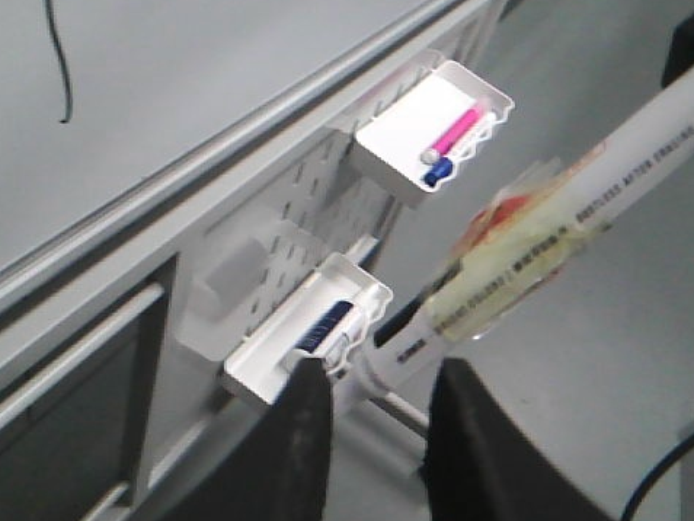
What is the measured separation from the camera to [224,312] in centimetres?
59.5

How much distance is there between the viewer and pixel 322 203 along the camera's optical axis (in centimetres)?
65.1

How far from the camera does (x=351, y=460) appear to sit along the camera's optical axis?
1.208 meters

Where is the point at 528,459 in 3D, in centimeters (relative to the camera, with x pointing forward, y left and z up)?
(8.5, -2.1, -2.3)

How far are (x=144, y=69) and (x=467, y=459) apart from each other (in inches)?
8.98

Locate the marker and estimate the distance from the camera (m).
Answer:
[575, 220], 0.150 m

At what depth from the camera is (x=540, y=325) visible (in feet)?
4.878

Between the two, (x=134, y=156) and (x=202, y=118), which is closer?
(x=134, y=156)

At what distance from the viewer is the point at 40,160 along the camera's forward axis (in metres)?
0.258

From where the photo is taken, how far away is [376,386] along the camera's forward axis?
178 mm

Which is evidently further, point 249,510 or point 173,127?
point 173,127

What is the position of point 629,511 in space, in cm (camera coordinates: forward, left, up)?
(43.1, -16.7, -14.8)

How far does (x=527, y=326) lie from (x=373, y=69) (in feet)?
3.413

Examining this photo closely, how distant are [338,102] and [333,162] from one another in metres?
0.104

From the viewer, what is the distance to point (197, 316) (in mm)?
539

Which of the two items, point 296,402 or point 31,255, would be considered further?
point 31,255

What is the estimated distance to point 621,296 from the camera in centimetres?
160.4

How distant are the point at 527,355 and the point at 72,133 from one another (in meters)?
1.275
